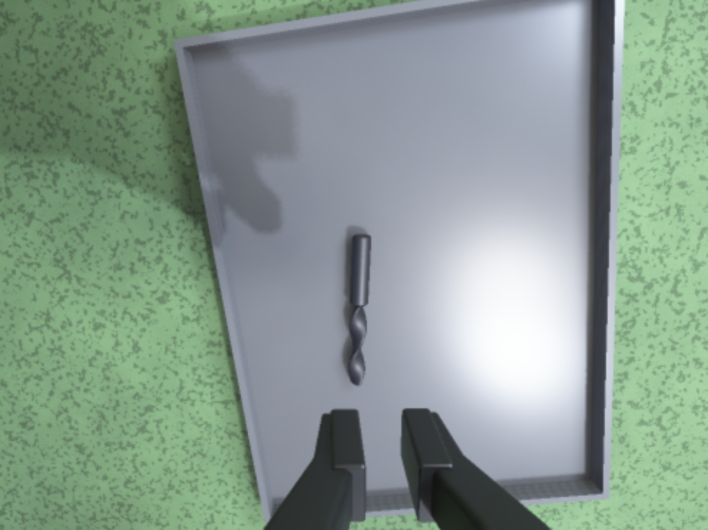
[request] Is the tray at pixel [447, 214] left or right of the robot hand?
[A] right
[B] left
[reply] A
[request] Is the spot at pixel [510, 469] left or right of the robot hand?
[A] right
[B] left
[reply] A
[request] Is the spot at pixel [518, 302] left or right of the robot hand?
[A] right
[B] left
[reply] A
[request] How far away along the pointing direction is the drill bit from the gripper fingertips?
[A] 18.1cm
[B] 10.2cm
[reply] B
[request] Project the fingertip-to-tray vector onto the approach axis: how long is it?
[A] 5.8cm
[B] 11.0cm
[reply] B
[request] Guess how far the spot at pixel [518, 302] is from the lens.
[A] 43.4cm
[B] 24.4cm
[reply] B
